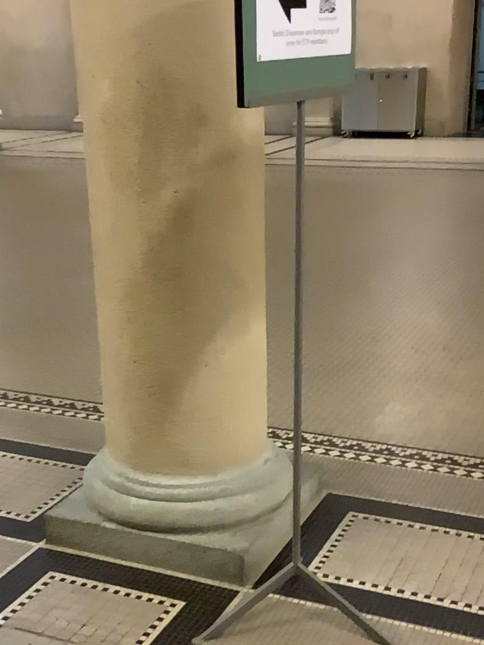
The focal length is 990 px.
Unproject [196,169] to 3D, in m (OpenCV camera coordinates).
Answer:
(-0.13, -0.43, 2.83)

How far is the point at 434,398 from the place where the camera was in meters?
4.46

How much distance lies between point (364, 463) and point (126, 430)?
1105 mm

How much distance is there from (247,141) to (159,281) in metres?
0.47

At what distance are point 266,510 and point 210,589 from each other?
1.15 feet

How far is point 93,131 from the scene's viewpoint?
284cm

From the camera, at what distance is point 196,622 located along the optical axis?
8.99 feet

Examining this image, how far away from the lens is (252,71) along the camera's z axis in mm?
2204

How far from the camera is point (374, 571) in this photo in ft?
9.91

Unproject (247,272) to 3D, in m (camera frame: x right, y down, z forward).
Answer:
(0.02, -0.15, 3.00)

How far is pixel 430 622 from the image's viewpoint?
2.73 m

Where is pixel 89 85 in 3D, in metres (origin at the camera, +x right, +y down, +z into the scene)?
(-0.42, -0.65, 2.80)

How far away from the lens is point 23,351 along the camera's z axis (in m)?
4.99

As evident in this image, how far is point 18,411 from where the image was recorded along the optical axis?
433 cm

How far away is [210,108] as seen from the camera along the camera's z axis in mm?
2784
